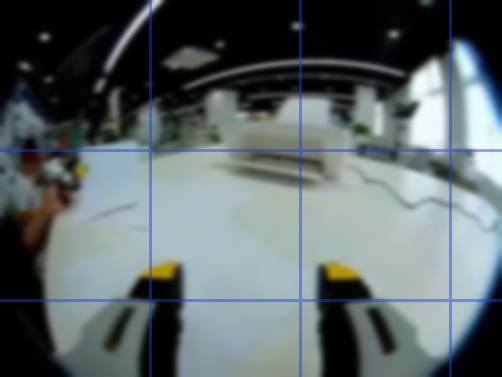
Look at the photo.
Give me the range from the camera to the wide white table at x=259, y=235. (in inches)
8.5 in
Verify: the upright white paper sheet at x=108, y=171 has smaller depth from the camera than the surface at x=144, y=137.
yes
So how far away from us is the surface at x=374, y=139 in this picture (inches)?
88.8 in
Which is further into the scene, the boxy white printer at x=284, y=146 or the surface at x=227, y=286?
the boxy white printer at x=284, y=146
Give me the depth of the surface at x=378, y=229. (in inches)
8.0 in
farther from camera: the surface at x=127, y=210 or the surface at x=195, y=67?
the surface at x=195, y=67
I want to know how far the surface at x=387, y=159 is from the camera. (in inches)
80.8 in
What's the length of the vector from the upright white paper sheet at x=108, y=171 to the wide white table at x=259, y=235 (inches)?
18.2 in
